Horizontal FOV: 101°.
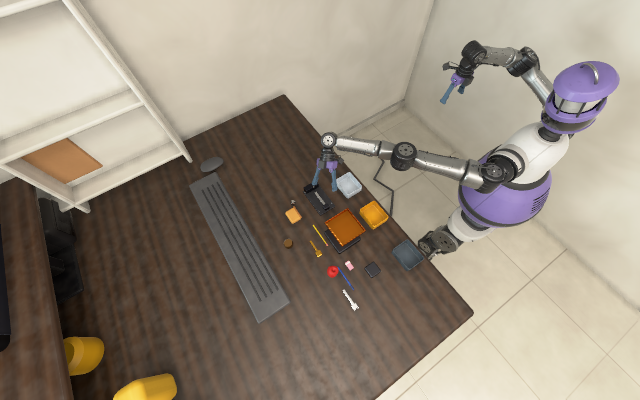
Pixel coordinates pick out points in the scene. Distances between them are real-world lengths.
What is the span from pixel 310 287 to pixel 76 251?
1.227 metres

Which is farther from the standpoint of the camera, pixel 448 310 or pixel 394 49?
pixel 394 49

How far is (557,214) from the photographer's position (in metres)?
2.108

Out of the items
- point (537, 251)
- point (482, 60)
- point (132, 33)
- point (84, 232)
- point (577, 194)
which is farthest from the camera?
point (537, 251)

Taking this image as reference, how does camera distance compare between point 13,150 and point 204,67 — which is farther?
point 204,67

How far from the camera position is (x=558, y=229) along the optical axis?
2165mm

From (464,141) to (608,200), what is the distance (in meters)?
1.078

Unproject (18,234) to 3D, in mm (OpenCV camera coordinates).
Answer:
(-1260, 144, 1120)

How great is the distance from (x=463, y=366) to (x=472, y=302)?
1.454 ft

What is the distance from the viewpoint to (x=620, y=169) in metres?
1.627

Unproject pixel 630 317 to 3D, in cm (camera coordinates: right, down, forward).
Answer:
(224.8, 85.1, 194.0)

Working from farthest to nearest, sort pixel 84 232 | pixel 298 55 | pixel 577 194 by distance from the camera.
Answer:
pixel 577 194
pixel 298 55
pixel 84 232

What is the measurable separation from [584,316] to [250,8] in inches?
117.48

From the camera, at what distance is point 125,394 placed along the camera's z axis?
0.885 meters

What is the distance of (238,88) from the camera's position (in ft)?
5.528

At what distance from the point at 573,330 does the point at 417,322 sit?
5.261 feet

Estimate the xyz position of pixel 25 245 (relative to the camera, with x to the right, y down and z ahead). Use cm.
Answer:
(-120.5, 18.6, 109.6)

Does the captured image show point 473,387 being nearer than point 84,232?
No

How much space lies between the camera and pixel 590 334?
1897mm

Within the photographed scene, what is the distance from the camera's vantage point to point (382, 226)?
1.401m

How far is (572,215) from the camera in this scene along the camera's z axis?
2013 mm

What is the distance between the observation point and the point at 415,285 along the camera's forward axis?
125.9 cm

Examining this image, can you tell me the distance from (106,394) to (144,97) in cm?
126.3
